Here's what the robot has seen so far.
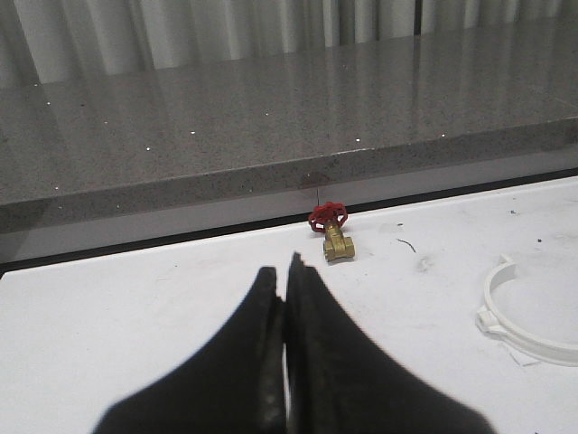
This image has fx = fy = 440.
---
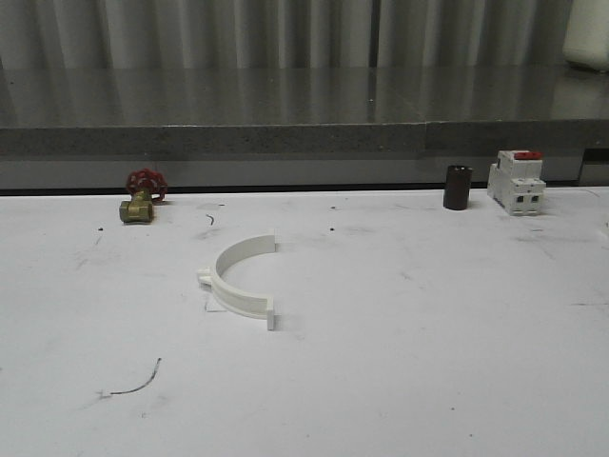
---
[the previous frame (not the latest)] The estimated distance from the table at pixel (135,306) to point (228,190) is 17.9 centimetres.
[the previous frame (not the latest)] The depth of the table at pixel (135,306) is 50.0 centimetres.
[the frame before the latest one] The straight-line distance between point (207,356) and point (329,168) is 51.6 centimetres.
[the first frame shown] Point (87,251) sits 60.2 centimetres from the camera.
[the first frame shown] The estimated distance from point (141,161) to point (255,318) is 56.3 centimetres.
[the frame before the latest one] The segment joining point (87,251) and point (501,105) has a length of 62.9 centimetres.
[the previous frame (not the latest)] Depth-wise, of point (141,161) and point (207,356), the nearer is point (207,356).
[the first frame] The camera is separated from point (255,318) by 9.3 centimetres.
